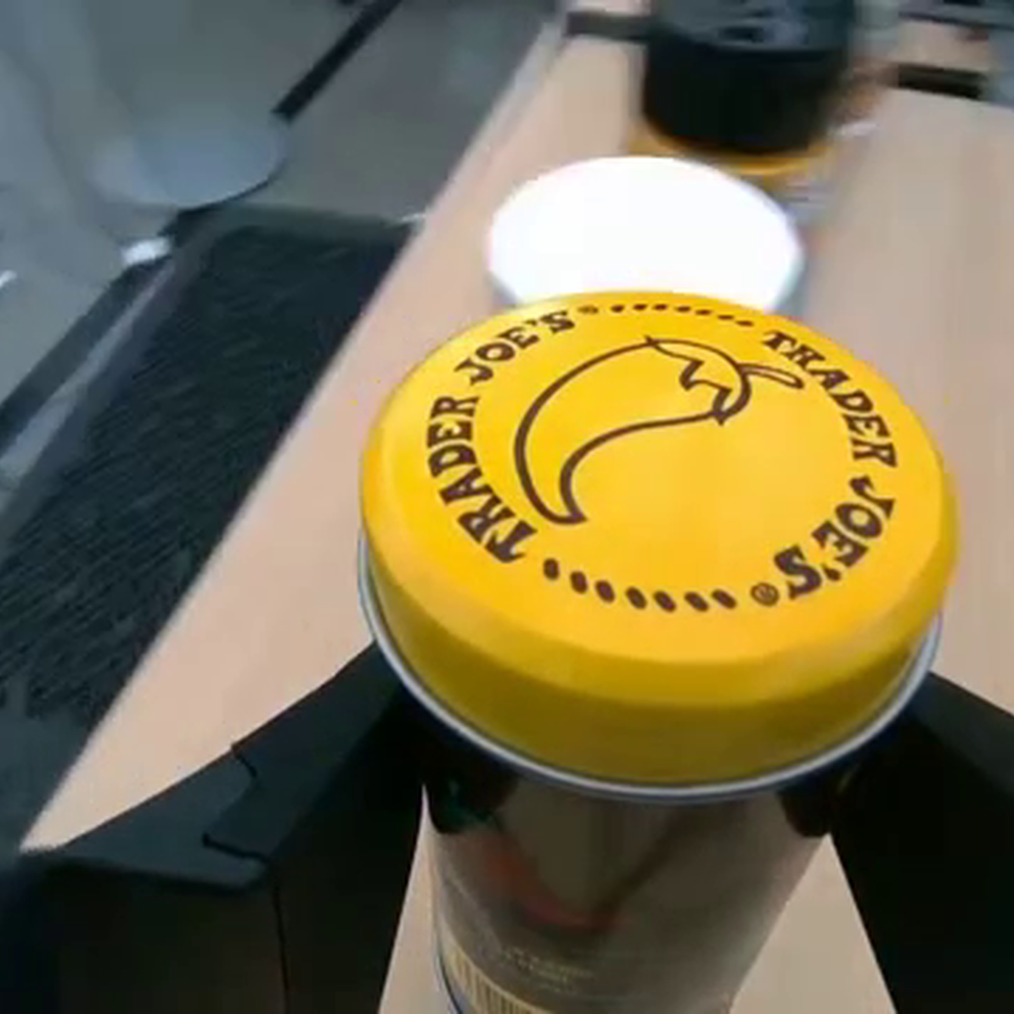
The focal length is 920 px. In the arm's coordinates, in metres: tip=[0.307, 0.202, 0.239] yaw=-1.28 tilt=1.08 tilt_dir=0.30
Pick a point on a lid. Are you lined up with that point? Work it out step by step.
Lid: at (660, 525)
Spot straight below the gripper: (629, 675)
Gap right in the picture ~ 0.000 m
Gap up in the picture ~ -0.016 m (measured in the arm's xy plane; from this camera angle, the point appears above the landing spot)
Picture right, in the arm's axes = (cos(yaw), sin(yaw)) = (cos(-1.28), sin(-1.28)) = (0.287, -0.958)
Picture up, in the arm's axes = (-sin(yaw), cos(yaw)) = (0.958, 0.287)
Move = gap right * picture right + gap up * picture up = 0.000 * (0.287, -0.958) + (-0.016) * (0.958, 0.287) = (-0.015, -0.005) m
Goal = tip + move = (0.307, 0.202) + (-0.015, -0.005) = (0.292, 0.197) m
Length of the move = sqrt((-0.015)**2 + (-0.005)**2) = 0.016 m
Lined up (within 0.02 m)? 0.016 < 0.02, so yes
